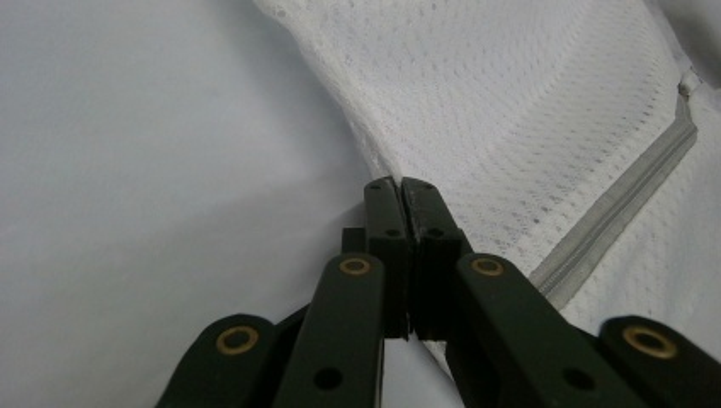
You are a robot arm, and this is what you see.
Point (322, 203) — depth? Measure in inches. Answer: roughly 4.4 in
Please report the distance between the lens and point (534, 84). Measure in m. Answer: roughly 0.175 m
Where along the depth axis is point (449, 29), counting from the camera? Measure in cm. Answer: roughly 14.3 cm
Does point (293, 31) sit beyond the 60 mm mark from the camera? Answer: yep
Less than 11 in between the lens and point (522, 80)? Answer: yep
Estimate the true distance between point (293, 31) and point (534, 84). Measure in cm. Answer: roughly 12.6 cm
